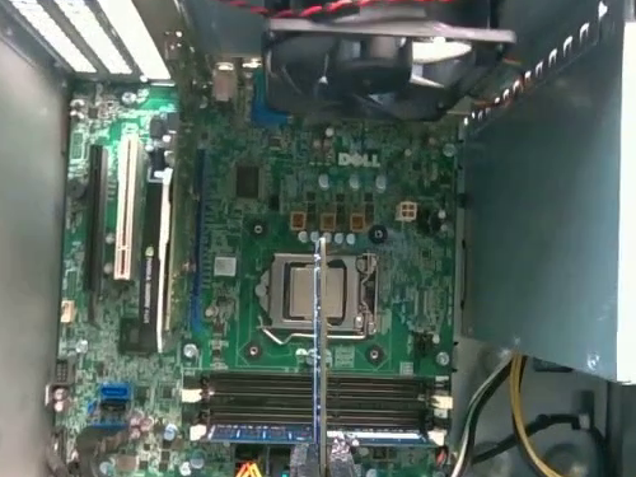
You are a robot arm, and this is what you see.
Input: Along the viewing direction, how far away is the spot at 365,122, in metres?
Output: 0.326m.
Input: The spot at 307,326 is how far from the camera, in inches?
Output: 12.1in.
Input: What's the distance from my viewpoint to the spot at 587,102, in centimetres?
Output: 21.0cm.
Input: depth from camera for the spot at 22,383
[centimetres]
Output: 25.9cm.
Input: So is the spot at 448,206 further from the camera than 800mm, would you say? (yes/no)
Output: No.
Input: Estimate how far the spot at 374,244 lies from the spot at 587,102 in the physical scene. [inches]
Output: 5.6in.
